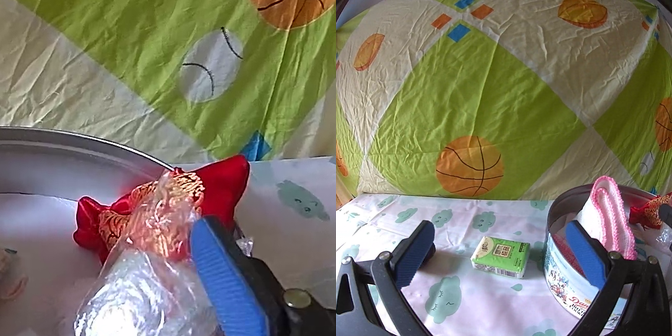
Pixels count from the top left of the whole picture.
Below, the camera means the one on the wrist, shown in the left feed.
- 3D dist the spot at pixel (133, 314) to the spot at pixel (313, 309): 83 millimeters.
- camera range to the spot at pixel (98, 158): 271 millimeters.
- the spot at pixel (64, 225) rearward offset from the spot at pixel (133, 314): 123 millimeters.
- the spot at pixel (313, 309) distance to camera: 80 millimeters.
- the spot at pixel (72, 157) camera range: 274 millimeters.
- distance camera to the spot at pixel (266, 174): 381 millimeters.
